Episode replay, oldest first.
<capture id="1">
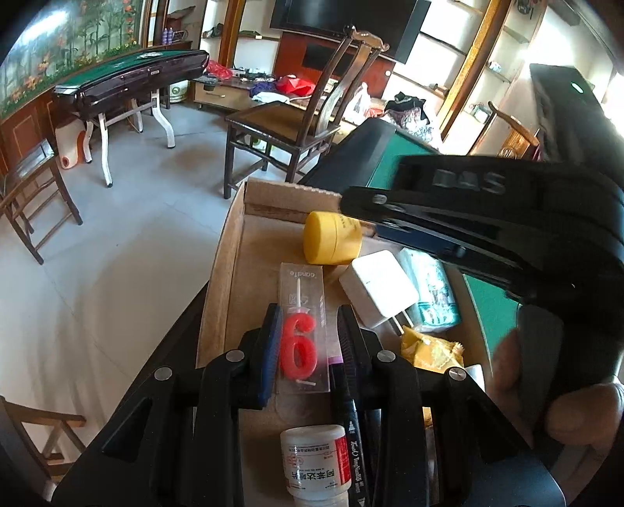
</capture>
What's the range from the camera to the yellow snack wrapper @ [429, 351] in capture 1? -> 13.9 centimetres.
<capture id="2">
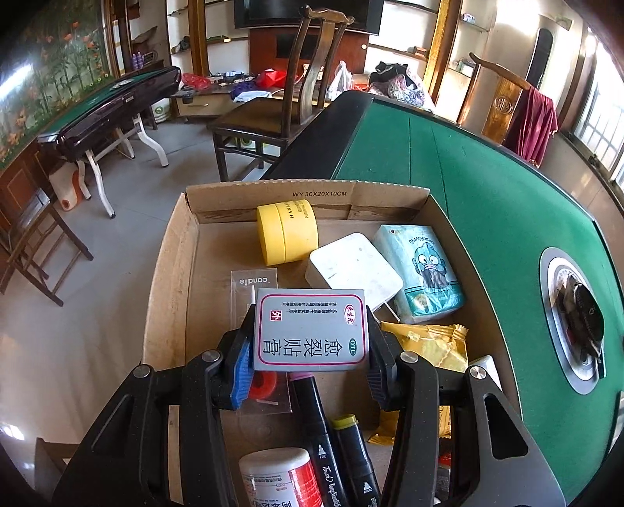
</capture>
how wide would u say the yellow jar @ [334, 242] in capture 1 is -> 4.2 centimetres.
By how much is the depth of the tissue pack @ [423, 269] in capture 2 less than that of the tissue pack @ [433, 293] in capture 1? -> 2.8 centimetres.
